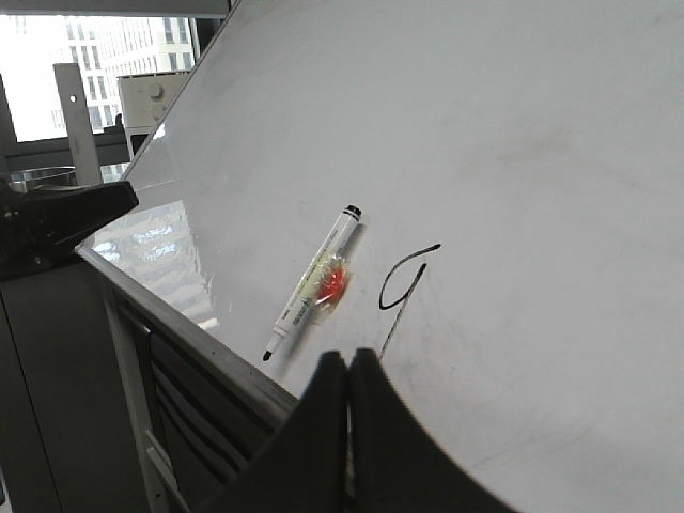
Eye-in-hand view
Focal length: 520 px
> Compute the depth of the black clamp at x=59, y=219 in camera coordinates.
Roughly 38.8 cm from the viewpoint.
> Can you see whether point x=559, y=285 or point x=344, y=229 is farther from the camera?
That's point x=344, y=229.
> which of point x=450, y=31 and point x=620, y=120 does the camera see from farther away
Point x=450, y=31 is deeper.
